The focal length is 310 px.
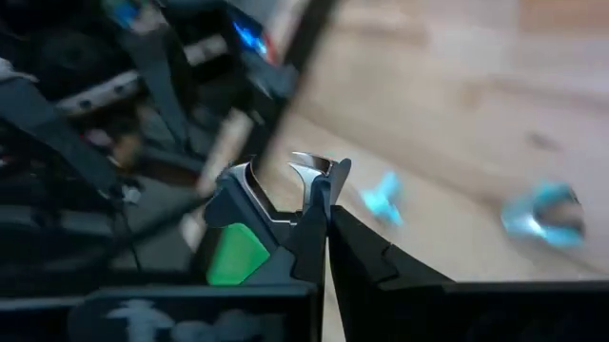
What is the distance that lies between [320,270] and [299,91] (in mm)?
499

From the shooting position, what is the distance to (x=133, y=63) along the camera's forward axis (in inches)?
6.23

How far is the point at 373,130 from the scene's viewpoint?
16.07 inches

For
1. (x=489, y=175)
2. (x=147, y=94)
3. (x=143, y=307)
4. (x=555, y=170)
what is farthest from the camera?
(x=489, y=175)

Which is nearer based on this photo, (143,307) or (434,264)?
(143,307)

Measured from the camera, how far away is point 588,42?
0.266 m

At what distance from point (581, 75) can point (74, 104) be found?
0.376m

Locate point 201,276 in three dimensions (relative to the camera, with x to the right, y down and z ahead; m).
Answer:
(-0.196, 0.208, 0.593)

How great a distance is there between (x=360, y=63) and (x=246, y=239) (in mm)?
322

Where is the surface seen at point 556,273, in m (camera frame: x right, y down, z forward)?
(0.205, 0.084, 0.247)

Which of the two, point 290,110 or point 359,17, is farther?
point 290,110

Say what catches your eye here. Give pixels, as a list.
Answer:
- dark staple remover (312,175)

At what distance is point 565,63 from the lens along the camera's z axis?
0.274m

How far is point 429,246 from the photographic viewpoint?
323 millimetres

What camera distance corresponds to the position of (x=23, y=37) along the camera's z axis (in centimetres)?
13.8

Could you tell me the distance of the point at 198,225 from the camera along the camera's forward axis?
0.661m

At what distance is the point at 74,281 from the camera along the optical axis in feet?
1.489

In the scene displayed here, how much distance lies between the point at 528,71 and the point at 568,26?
4.7 cm
